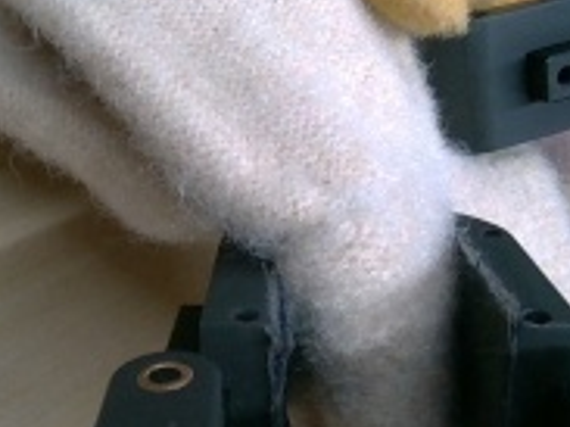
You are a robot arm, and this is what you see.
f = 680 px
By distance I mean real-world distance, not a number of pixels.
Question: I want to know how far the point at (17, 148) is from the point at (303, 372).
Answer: Roughly 8.2 cm.

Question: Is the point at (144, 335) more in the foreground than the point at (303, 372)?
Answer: No.

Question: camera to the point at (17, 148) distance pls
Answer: Roughly 13.9 cm.

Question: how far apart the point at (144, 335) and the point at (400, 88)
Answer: Roughly 7.9 cm.

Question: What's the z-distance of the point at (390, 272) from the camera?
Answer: Roughly 8.4 cm.

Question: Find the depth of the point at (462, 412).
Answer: Roughly 9.0 cm.

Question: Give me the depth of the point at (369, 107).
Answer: Roughly 8.6 cm.

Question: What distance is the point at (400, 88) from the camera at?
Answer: Roughly 9.0 cm.

